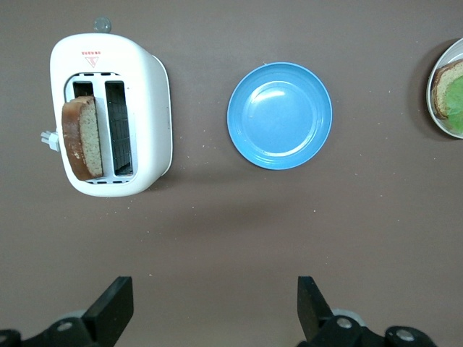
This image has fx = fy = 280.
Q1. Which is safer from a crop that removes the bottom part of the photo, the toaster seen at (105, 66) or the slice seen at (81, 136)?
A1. the toaster

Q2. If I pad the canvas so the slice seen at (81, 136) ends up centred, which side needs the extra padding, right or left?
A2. left

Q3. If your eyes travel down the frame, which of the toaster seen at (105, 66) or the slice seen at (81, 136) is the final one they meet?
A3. the slice

